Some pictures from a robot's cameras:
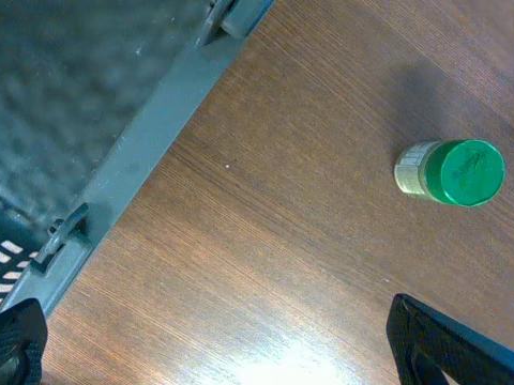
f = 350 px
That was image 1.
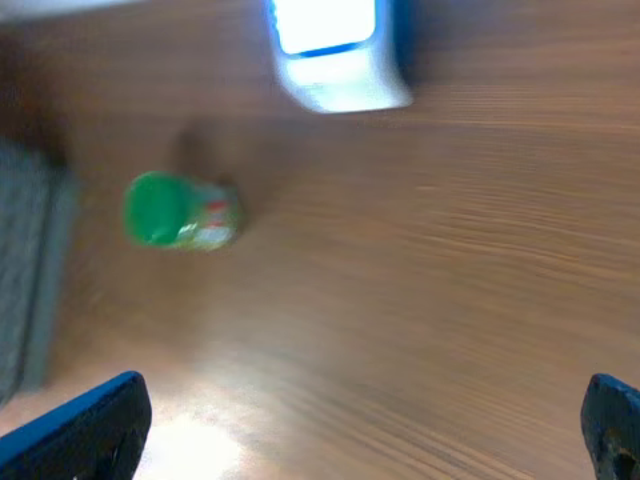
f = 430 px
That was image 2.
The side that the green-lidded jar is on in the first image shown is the right.
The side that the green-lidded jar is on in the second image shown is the left.
